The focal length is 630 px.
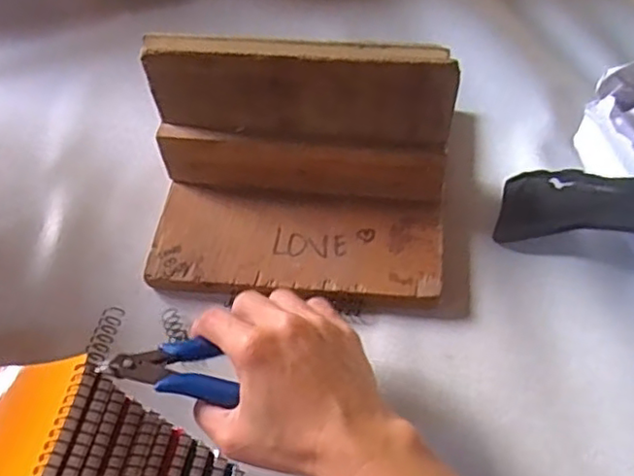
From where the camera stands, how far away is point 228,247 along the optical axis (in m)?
0.451

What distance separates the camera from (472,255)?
45.1 cm

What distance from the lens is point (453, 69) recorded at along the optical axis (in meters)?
0.389

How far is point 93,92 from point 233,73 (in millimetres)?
224

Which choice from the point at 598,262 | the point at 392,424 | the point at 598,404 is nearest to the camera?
the point at 392,424

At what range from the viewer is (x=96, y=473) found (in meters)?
0.322

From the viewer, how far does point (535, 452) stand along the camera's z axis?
1.216 feet

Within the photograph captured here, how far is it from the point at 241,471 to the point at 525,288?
0.222 metres

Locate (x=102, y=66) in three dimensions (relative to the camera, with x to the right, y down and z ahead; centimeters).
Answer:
(-20.5, -16.4, 60.2)

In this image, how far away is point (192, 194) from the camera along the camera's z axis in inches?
18.86

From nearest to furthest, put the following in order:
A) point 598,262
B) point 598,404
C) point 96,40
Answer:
point 598,404
point 598,262
point 96,40

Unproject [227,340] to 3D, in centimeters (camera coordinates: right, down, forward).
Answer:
(-4.7, 5.3, 32.9)

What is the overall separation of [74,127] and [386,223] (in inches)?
11.64

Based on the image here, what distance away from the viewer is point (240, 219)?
46.4 centimetres

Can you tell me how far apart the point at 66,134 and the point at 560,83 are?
0.425 meters

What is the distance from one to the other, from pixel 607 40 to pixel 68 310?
0.503 metres

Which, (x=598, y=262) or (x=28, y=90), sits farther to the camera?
(x=28, y=90)

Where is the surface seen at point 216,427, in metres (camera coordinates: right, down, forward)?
(-0.053, 0.100, 0.332)

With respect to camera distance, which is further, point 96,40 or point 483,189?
point 96,40

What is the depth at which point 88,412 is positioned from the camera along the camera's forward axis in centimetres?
33.3

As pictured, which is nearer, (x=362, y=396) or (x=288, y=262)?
(x=362, y=396)

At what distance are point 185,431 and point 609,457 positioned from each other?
24.7cm

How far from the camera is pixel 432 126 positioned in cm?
41.8
